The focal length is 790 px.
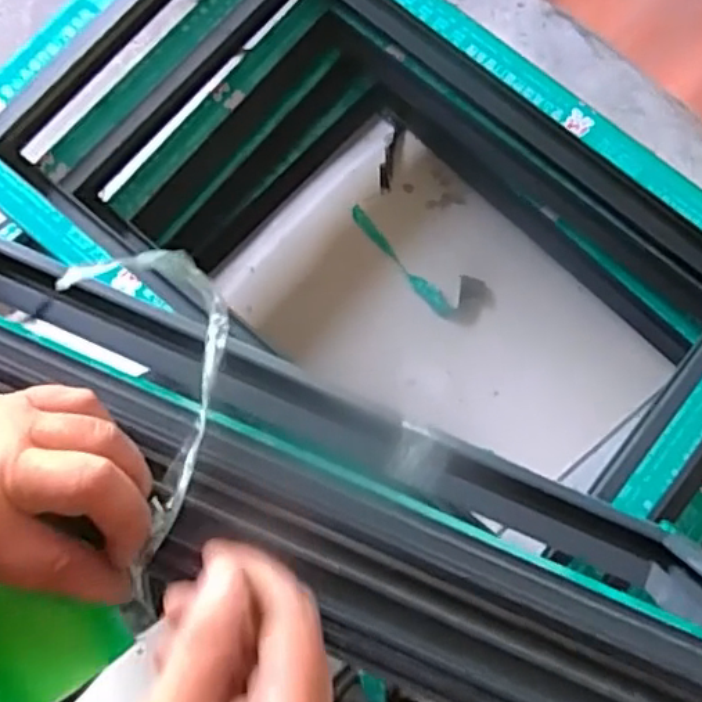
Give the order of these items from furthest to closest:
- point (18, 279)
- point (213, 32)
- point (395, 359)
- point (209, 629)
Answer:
point (395, 359)
point (213, 32)
point (18, 279)
point (209, 629)

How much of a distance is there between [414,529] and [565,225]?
0.93m

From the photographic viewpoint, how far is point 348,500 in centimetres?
38.8

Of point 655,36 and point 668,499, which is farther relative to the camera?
point 655,36

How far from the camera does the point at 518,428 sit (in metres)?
1.30

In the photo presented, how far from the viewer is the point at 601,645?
36.2cm

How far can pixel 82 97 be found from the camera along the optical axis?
3.525ft

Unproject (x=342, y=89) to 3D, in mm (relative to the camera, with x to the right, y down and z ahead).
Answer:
(-13, -424, 1243)

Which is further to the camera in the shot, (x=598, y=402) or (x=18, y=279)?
(x=598, y=402)

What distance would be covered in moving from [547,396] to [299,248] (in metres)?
0.50

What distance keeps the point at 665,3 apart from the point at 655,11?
2.4 cm

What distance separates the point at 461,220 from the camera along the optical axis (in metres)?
1.38

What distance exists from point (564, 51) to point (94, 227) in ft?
3.03

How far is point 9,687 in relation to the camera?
1.133 ft

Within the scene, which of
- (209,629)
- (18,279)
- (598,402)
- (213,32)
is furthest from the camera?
(598,402)

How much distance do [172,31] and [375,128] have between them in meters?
0.41

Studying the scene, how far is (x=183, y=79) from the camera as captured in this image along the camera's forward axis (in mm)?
1121

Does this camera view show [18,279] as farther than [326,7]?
No

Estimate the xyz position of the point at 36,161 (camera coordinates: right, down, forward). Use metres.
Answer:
(-0.422, -0.258, 1.085)

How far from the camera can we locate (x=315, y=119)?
1.25 metres

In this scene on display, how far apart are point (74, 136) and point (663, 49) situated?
40.88 inches

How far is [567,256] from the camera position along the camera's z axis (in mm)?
1280

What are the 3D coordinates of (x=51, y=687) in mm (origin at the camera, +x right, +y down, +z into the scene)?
(-120, 135, 347)
